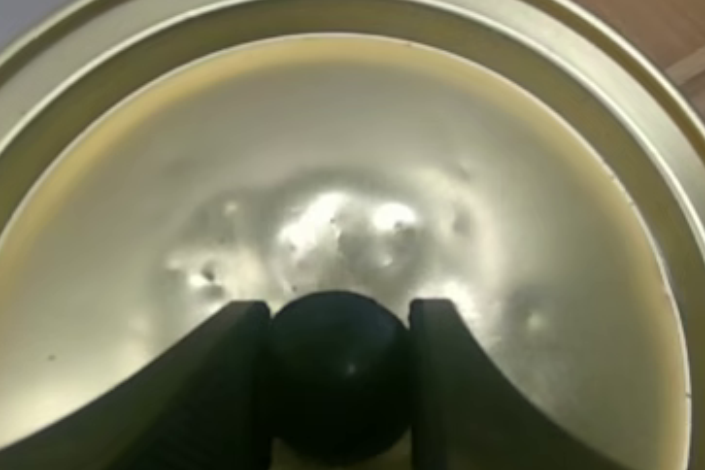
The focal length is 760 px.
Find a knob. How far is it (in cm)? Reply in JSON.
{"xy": [342, 381], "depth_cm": 10.7}
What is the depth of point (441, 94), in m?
0.15
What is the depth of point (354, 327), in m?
0.11
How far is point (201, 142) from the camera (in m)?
0.14
